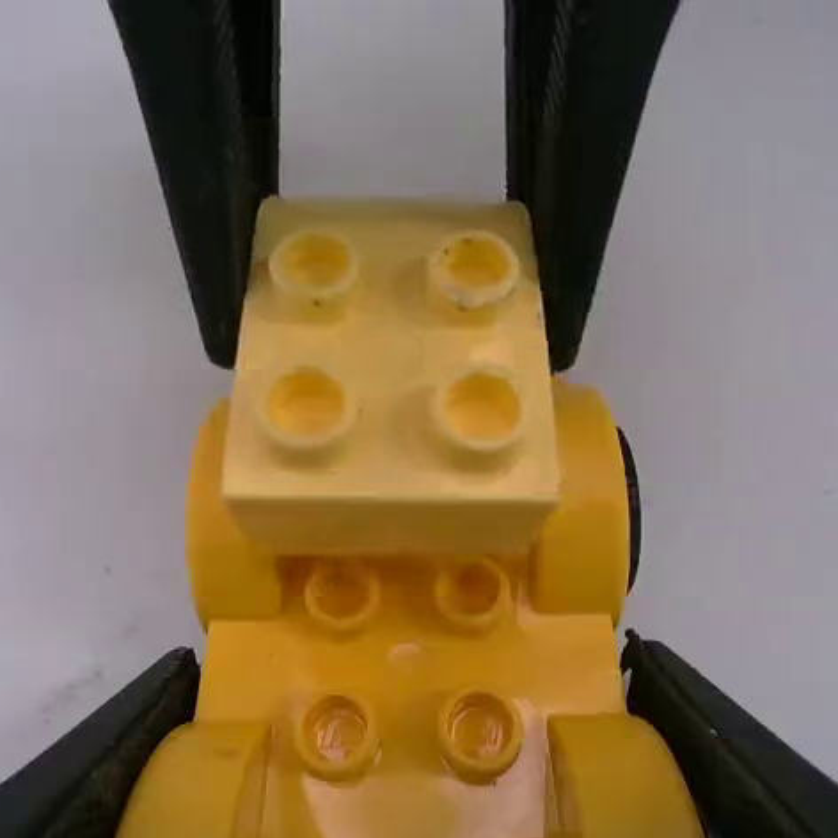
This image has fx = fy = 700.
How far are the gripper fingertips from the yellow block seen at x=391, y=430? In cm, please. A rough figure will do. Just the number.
4
